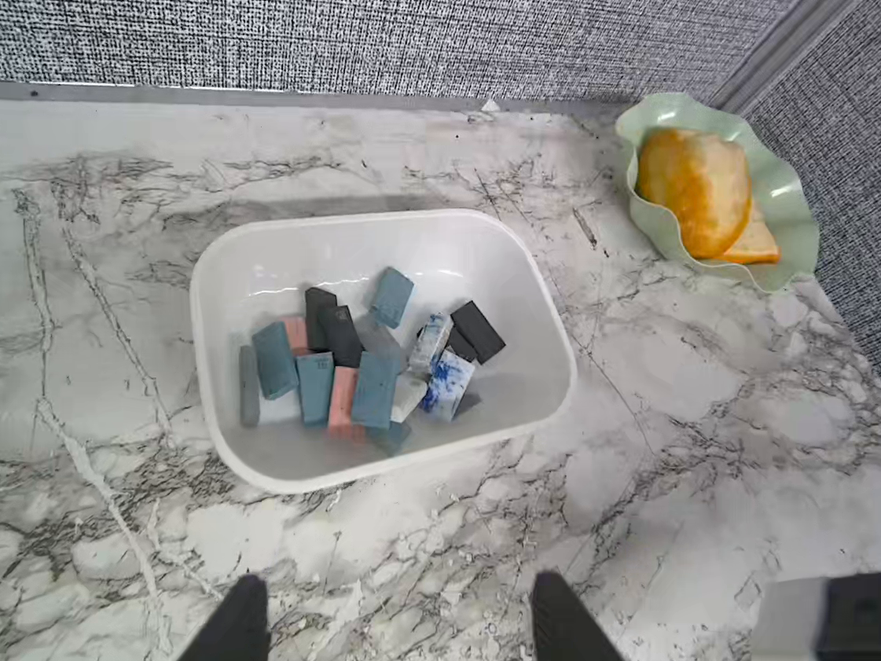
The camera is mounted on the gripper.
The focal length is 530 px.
Q1. To reach the black eraser located at [471, 324], does the teal-blue eraser located at [314, 366] need to go left or right, judging by the image?
A1. right

Q2. Left or right: which way does the teal-blue eraser located at [314, 366] travel to reach the white storage box located at [461, 255] in this shot?
A2. right

Q3. Which way does the teal-blue eraser located at [314, 366] have to go in the picture to reach the white storage box located at [461, 255]? Up or down?
A3. up

